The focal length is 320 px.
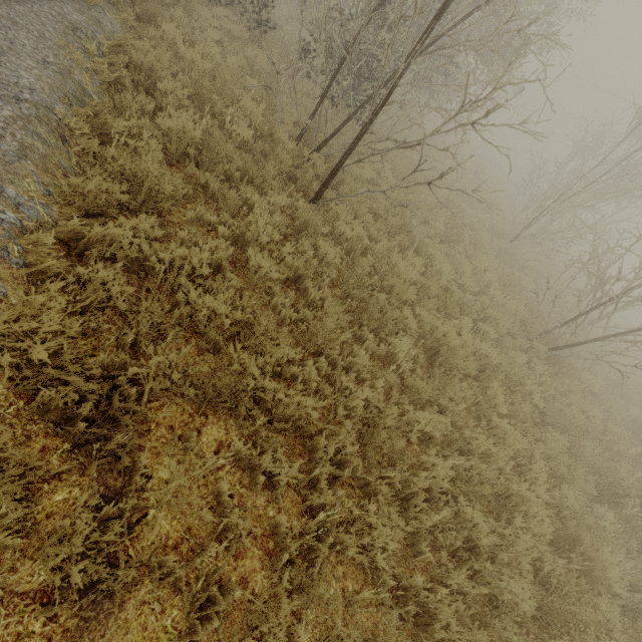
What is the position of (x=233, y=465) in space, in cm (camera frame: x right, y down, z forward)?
(-84, 138, 306)

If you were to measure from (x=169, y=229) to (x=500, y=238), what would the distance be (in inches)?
540

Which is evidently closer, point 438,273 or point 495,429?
point 495,429

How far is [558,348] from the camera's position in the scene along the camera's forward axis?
858cm

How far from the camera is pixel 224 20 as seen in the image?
27.8ft

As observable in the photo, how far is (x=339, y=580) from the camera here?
2.97m

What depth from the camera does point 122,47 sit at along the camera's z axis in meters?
5.14

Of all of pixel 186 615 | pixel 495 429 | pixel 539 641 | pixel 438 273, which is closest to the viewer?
pixel 186 615

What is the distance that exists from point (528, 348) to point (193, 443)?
932 cm

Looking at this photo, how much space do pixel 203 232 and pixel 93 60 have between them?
9.94 feet

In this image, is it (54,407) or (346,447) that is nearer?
(54,407)

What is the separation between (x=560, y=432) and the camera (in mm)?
6766

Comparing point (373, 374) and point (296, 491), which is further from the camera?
point (373, 374)

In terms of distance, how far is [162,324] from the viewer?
11.0ft

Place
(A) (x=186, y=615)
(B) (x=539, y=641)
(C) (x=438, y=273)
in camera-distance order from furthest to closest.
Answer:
(C) (x=438, y=273)
(B) (x=539, y=641)
(A) (x=186, y=615)

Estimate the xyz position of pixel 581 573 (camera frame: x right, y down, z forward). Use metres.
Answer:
(4.02, 3.90, 4.96)

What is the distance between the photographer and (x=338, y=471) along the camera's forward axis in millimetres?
3305

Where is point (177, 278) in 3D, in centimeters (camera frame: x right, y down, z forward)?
(-167, -49, 372)

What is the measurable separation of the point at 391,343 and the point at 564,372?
677cm

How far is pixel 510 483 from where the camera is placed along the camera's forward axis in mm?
4504

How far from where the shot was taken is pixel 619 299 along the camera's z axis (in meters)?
7.62

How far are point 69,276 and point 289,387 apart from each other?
96.0 inches
